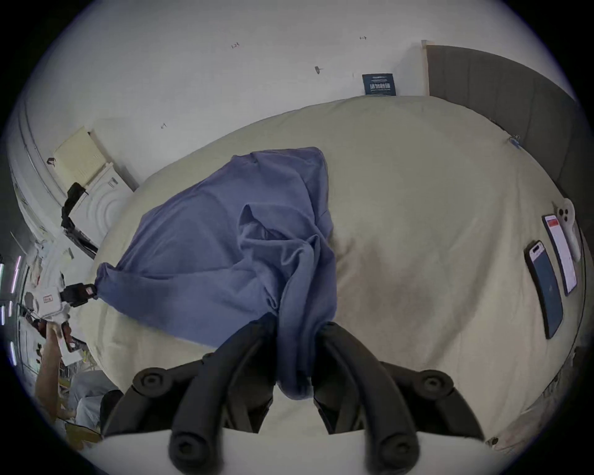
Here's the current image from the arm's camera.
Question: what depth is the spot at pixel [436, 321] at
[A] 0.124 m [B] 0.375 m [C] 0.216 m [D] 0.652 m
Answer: A

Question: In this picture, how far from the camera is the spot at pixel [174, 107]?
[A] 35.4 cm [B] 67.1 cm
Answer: B

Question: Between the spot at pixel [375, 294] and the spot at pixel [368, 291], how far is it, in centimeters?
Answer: 0.8 cm

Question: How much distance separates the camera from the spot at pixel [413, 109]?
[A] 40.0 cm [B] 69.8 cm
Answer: A

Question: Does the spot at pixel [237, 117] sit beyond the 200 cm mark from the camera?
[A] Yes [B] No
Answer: B

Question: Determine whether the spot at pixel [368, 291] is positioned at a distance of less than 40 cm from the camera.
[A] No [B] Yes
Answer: B

